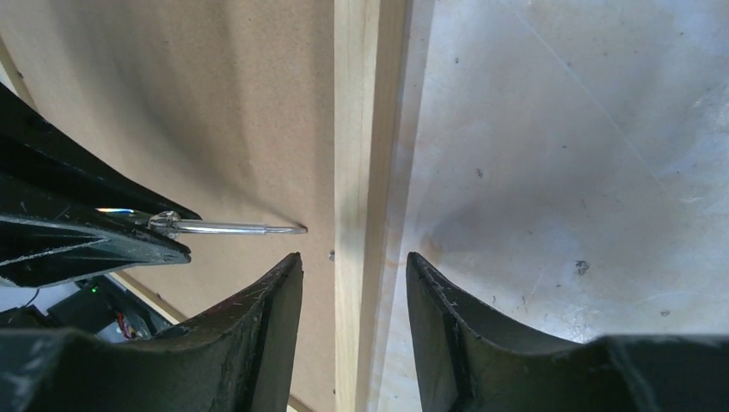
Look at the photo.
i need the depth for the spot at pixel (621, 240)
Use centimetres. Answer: Depth: 10.8 centimetres.
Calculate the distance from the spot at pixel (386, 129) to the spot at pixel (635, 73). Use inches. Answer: Approximately 2.8 inches.
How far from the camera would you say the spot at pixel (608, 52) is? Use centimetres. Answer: I'd estimate 8.8 centimetres.
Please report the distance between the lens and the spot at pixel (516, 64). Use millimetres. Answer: 100 millimetres.
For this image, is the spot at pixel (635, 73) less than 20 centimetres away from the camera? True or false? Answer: true
